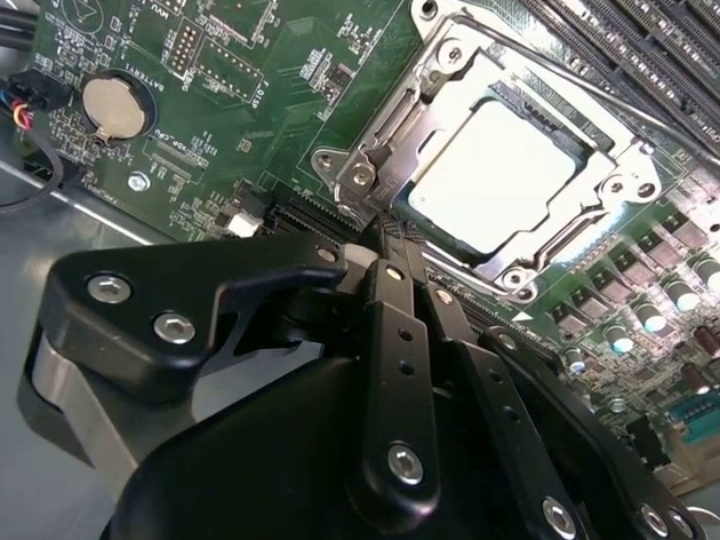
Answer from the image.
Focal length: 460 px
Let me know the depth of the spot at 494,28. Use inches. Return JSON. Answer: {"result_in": 5.0}
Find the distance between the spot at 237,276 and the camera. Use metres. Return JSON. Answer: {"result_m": 0.088}
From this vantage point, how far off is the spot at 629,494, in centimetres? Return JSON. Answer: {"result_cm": 8.0}
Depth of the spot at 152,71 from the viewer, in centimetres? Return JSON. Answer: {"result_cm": 14.2}
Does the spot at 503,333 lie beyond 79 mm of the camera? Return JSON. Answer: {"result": true}
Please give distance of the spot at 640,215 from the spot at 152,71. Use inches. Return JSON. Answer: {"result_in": 6.7}
